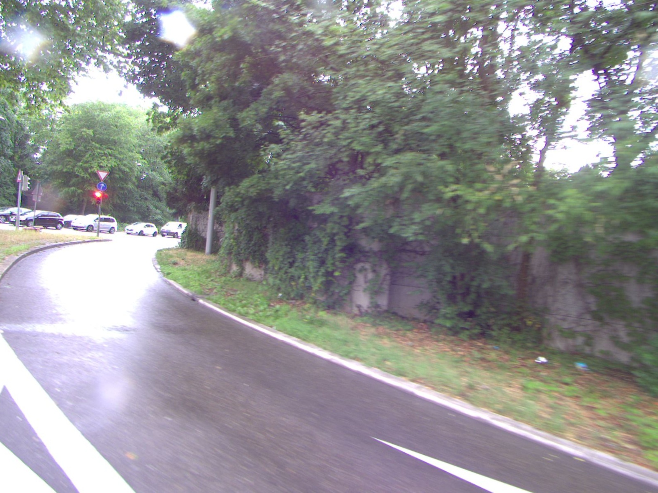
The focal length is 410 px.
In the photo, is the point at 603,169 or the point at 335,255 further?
the point at 335,255

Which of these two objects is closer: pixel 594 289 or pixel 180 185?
pixel 594 289

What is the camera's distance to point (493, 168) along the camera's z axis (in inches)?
200

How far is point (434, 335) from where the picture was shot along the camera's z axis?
8.13 metres

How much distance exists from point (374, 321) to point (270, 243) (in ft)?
13.1

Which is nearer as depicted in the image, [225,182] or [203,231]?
[225,182]

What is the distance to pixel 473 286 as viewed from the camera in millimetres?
8204

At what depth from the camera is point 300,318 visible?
344 inches

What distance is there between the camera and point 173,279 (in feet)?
45.7

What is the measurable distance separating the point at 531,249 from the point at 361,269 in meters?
4.48

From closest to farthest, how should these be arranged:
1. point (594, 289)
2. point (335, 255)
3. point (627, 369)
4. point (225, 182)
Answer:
point (627, 369)
point (594, 289)
point (335, 255)
point (225, 182)

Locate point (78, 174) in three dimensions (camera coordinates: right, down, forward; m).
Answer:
(-32.44, -8.89, 53.67)

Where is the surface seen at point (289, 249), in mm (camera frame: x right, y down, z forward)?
(-1045, 77, 10803)

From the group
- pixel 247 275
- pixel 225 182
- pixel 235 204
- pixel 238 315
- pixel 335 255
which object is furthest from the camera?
pixel 247 275

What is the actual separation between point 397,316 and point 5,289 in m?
8.51

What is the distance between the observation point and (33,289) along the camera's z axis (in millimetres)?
8598

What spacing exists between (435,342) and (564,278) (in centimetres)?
294

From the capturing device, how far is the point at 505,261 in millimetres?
7982

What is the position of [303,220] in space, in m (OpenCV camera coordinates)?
(-0.68, -0.68, 10.88)

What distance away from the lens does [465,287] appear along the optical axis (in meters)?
8.43

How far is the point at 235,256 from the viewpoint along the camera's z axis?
1487 cm

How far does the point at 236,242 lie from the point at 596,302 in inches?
443

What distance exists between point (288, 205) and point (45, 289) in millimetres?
5577
